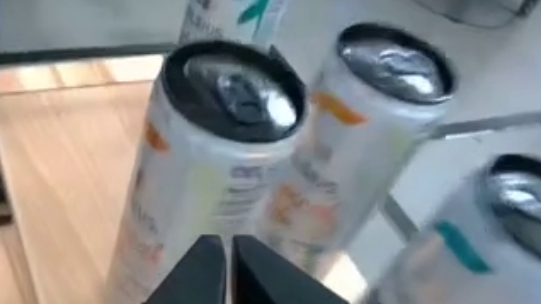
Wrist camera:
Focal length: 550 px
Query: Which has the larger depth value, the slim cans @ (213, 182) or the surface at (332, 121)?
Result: The surface at (332, 121).
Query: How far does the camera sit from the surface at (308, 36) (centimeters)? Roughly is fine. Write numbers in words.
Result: Two hundred fifty-five centimetres.
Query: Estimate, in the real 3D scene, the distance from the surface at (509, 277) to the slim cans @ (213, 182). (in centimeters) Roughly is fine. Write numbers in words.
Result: Ten centimetres.
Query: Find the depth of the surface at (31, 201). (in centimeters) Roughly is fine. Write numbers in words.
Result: Thirty-two centimetres.
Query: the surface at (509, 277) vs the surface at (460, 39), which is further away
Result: The surface at (460, 39).
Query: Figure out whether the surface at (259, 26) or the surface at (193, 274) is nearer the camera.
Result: The surface at (193, 274).
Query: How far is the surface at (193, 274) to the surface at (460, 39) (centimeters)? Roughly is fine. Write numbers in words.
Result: Three hundred ten centimetres.
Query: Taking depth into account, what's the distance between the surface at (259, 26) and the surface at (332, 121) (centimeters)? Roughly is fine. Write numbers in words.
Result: Ten centimetres.
